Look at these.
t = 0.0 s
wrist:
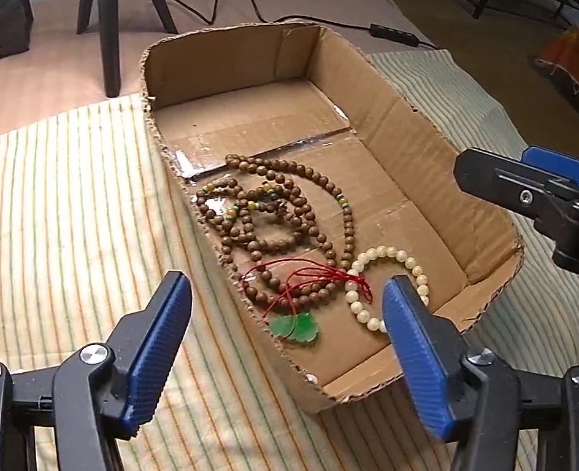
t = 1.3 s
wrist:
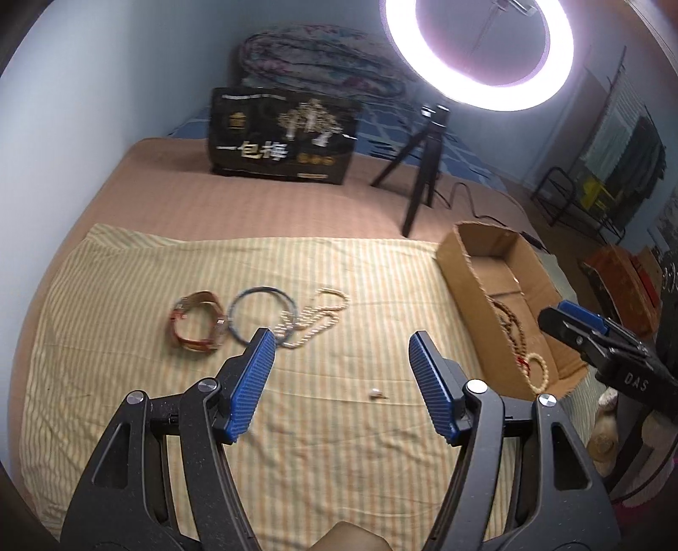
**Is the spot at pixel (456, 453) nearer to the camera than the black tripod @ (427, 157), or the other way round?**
the spot at pixel (456, 453)

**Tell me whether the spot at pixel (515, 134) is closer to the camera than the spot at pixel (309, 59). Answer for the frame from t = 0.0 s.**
no

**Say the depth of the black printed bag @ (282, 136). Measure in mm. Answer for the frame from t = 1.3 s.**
about 362 mm

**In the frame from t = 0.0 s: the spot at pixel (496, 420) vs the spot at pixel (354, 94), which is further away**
the spot at pixel (354, 94)

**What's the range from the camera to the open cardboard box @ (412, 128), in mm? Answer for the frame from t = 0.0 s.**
about 267 mm

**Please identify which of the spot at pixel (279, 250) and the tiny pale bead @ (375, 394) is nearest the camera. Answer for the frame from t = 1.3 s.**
the tiny pale bead @ (375, 394)

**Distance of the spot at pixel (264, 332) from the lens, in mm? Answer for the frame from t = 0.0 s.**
about 159 mm

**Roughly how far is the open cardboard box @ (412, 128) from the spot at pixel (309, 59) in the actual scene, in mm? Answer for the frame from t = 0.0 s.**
about 125 mm

